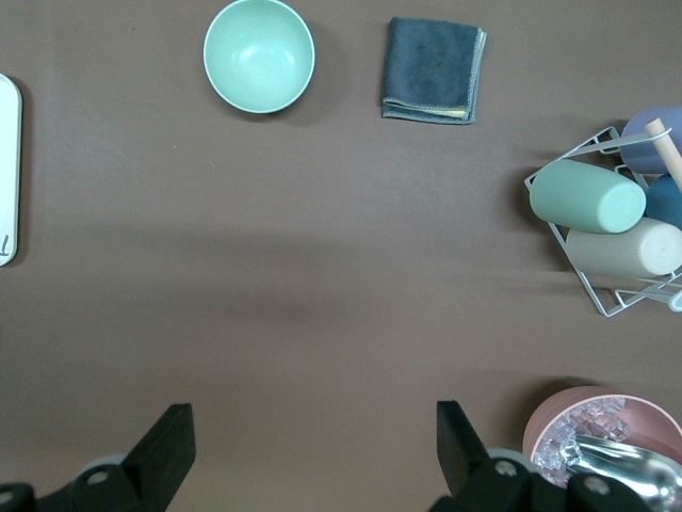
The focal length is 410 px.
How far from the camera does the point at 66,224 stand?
585mm

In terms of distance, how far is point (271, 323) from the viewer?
596 mm

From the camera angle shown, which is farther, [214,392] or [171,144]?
[214,392]

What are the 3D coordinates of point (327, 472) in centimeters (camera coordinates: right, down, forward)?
(-2.4, 32.4, 62.0)

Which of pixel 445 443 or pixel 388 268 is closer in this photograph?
pixel 445 443

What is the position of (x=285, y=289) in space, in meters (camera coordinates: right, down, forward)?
(-0.084, 0.045, 0.590)

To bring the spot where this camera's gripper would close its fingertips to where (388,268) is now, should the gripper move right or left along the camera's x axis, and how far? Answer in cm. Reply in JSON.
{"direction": "right", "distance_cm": 7.4}

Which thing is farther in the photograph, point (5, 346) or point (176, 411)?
point (5, 346)

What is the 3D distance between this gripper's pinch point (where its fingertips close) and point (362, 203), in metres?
0.433

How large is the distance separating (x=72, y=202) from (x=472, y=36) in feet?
1.956

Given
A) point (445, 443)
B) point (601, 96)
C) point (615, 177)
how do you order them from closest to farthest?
point (445, 443) → point (615, 177) → point (601, 96)

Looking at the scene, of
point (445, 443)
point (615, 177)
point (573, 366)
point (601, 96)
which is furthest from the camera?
point (573, 366)

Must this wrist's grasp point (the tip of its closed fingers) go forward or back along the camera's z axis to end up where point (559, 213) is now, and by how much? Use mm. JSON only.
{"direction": "forward", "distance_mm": 321}

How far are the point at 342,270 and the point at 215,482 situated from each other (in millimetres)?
381

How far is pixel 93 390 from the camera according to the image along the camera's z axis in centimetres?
61.4

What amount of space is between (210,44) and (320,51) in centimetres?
14.2

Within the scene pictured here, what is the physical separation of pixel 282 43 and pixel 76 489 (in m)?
0.559

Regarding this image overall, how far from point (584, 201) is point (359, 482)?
0.499 m

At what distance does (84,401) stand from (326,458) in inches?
14.75

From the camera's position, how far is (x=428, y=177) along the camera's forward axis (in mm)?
568

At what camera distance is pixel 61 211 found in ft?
1.912

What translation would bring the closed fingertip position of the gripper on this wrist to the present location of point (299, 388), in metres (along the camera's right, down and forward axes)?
(-0.053, 0.133, 0.442)

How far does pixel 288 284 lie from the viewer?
1.932ft

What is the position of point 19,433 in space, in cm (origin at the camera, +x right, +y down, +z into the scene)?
(-49.4, 26.8, 62.3)

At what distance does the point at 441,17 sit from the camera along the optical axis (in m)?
0.551

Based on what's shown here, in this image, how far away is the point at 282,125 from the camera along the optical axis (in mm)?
563

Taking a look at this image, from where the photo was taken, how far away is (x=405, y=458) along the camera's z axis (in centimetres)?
61.6
